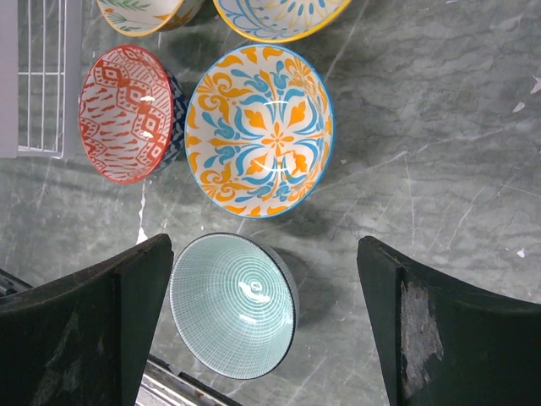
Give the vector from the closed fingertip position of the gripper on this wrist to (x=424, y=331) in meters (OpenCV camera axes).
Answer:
(0.041, 0.017, -0.065)

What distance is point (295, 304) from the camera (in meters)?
0.230

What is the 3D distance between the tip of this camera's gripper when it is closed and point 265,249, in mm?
90

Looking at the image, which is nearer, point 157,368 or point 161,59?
point 161,59

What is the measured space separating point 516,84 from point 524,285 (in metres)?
0.131

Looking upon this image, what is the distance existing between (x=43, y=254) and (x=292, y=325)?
0.405 meters

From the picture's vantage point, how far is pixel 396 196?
247 mm

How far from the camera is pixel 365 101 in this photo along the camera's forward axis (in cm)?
25.1

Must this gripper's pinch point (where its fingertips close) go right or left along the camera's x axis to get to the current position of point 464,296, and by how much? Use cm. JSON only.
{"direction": "right", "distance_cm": 4.7}

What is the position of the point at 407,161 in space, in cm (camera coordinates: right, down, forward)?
(9.6, -2.9, 24.2)

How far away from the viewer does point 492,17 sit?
0.213m

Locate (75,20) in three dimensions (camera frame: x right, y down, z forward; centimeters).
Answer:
(-19.7, -17.6, 32.1)

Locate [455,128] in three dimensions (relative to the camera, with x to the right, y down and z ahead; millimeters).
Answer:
(123, -50, 227)

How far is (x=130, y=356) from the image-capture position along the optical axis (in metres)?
0.105

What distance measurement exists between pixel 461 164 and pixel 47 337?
242 mm

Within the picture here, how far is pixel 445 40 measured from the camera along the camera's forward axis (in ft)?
0.739

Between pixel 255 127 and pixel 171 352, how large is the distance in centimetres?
26.0

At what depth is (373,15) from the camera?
24.4 centimetres

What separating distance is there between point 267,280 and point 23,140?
1.341ft

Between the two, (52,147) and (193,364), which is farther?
(52,147)

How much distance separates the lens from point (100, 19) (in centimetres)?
37.0

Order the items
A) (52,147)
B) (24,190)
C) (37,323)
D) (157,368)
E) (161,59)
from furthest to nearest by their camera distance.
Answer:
(24,190) > (52,147) > (157,368) > (161,59) > (37,323)

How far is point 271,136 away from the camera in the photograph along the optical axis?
0.277m

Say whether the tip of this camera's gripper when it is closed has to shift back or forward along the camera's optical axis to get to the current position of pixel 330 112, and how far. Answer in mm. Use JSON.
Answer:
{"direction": "forward", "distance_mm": 59}

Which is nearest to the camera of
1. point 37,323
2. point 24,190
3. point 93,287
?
point 37,323

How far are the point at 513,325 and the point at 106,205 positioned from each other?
0.413 metres
